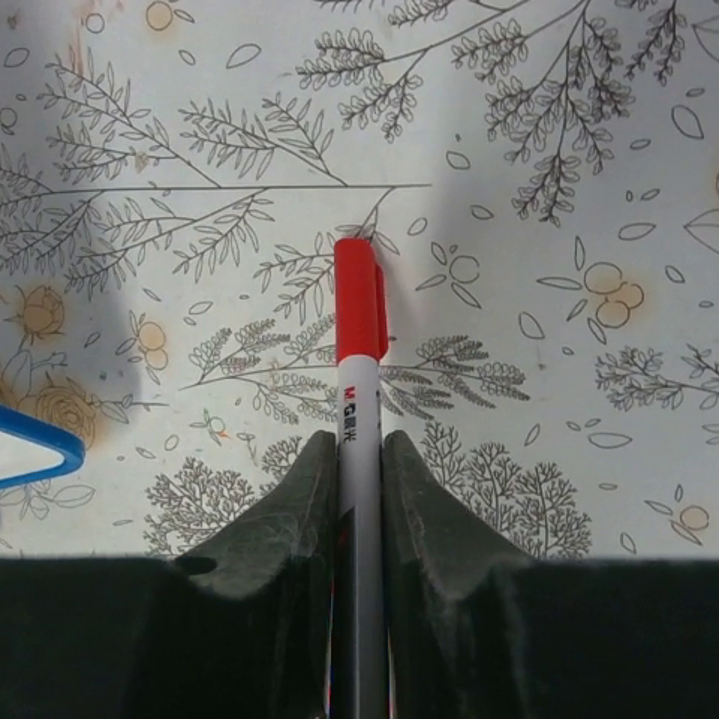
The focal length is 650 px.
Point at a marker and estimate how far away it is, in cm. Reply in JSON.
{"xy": [360, 644], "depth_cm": 9.9}
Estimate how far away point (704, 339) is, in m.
0.168
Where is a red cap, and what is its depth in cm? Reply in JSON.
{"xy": [360, 277], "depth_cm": 17.7}
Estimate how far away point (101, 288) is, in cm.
21.7
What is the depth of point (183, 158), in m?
0.197
